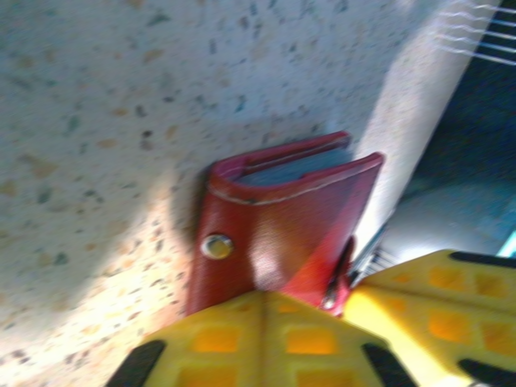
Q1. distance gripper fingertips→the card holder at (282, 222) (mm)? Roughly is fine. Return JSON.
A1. {"result_mm": 33}

